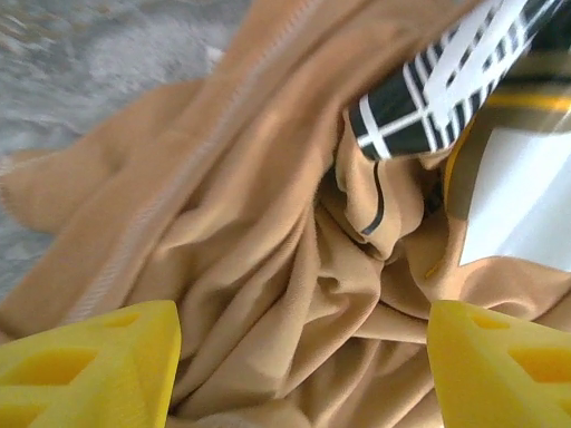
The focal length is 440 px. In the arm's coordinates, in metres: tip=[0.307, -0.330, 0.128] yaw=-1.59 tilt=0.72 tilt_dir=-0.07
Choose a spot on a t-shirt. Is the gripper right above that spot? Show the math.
T-shirt: at (247, 227)
Going straight down, the gripper lands at: (297, 313)
Error right in the picture: about -0.015 m
Error up in the picture: about 0.025 m
Picture right, in the arm's axes = (cos(yaw), sin(yaw)) = (cos(-1.59), sin(-1.59)) = (-0.019, -1.000)
Picture up, in the arm's axes = (-sin(yaw), cos(yaw)) = (1.000, -0.019)
Move = error right * picture right + error up * picture up = -0.015 * (-0.019, -1.000) + 0.025 * (1.000, -0.019) = (0.025, 0.015) m
Target = tip + move = (0.307, -0.330) + (0.025, 0.015) = (0.332, -0.315) m
Distance to move = sqrt(0.025^2 + 0.015^2) = 0.029 m
Lined up (within 0.02 m)? 0.029 >= 0.02, so no
